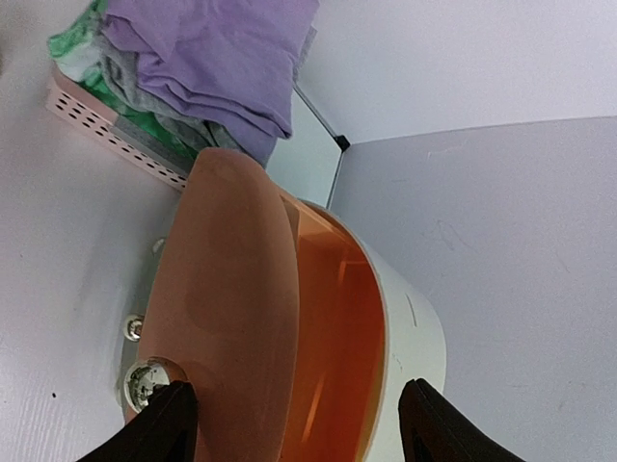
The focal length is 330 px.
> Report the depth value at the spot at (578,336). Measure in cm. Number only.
28.8
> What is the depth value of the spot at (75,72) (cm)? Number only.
16.5
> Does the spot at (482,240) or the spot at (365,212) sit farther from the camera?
spot at (365,212)
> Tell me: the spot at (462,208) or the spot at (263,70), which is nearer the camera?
spot at (263,70)
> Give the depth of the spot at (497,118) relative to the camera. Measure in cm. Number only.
46.2
